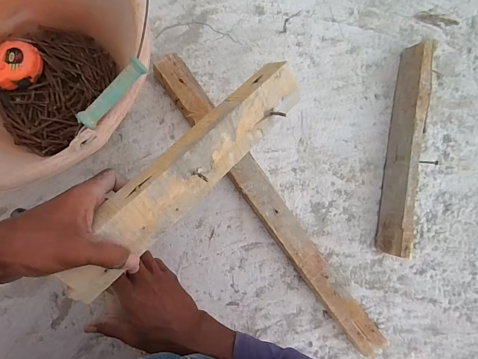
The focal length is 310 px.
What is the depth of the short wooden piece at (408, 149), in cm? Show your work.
Edges: (417, 43), (392, 255)
True size ≈ 37.8 cm
Apparent size = sqrt((417 - 392)^2 + (255 - 43)^2) = 213 px
Depth = focal length * true size / apparent size = 310 * 37.8 / 213 = 55.0 cm
